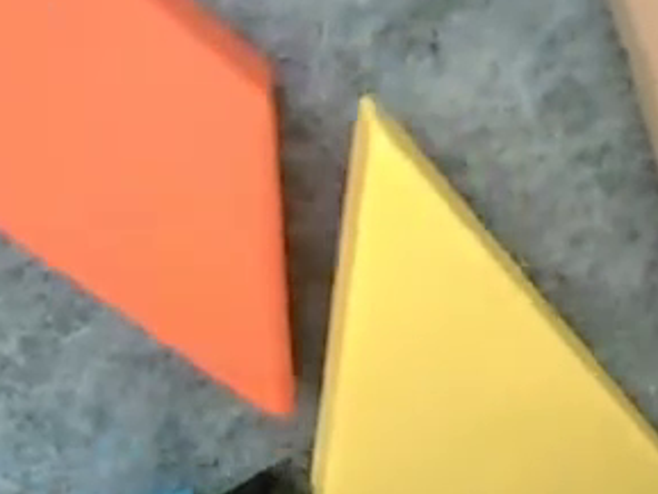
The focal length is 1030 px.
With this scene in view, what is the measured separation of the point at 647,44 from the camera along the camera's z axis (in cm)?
8.5

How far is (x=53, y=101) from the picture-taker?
84 mm

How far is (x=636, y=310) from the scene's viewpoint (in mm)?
108

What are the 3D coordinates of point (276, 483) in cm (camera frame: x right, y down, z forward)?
(-0.6, 2.7, 11.5)

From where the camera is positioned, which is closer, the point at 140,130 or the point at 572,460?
the point at 140,130

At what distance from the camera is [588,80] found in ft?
0.312

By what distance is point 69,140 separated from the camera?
8.5 cm

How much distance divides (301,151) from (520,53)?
0.86 inches

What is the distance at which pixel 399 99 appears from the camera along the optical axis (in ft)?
0.312

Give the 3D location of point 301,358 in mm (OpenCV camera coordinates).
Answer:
(-3, 12, 109)

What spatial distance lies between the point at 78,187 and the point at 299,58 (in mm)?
22

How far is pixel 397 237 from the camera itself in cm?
9.4

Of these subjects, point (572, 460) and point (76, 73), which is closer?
point (76, 73)

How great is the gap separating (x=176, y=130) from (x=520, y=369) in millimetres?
42

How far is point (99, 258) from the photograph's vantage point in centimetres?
9.1

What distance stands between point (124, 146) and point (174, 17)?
0.011 m

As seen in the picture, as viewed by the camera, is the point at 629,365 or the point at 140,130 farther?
the point at 629,365

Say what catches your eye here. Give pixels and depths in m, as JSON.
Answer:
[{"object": "orange parallelogram", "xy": [37, 92], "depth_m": 0.083}, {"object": "yellow triangle", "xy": [467, 479], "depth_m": 0.108}]
